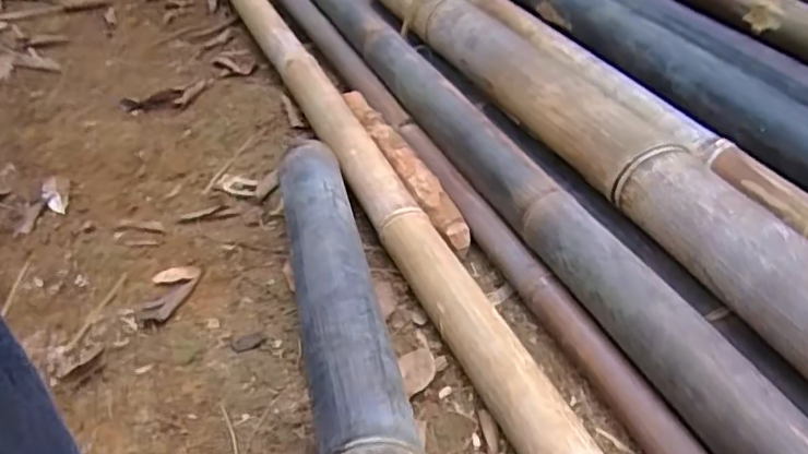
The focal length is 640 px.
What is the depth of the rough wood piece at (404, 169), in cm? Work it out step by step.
Endpoints: (354, 90), (469, 247)
True span: about 28.1 cm
Span in the image = sqrt((469 - 354)^2 + (247 - 90)^2) = 195 px
Depth = focal length * true span / span in the image = 640 * 28.1 / 195 = 92.2 cm
